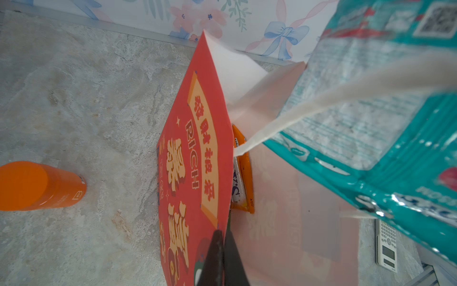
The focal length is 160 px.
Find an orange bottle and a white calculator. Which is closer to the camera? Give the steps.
Orange bottle: at (35, 186), depth ≈ 17.9 cm
White calculator: at (386, 235), depth ≈ 51.2 cm
Depths: 17.9 < 51.2
Answer: orange bottle
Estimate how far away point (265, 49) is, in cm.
53.5
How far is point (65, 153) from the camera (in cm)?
28.2
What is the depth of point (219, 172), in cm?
9.2
